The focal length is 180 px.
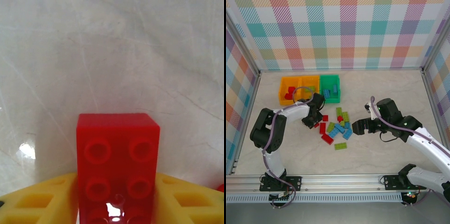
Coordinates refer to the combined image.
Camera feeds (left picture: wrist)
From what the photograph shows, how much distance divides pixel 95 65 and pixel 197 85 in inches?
1.89

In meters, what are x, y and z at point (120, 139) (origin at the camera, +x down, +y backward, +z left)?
(0.010, -0.070, -0.003)

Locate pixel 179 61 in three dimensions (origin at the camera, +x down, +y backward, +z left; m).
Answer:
(-0.023, -0.082, -0.030)

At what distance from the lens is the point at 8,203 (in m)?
0.06

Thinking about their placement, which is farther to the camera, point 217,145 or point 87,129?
point 217,145

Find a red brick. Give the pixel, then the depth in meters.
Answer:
[117,159], 0.072 meters

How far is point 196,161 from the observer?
9.7 centimetres

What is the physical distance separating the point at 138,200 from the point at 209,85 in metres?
0.06

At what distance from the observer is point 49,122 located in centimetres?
8.3

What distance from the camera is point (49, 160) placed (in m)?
0.09

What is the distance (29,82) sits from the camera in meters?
0.08

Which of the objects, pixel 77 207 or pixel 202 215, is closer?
pixel 202 215

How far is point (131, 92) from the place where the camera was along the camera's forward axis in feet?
0.27

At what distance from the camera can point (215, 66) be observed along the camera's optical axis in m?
0.08

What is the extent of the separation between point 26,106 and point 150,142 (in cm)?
5.5

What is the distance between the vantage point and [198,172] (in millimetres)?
99

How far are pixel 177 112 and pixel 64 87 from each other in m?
0.05
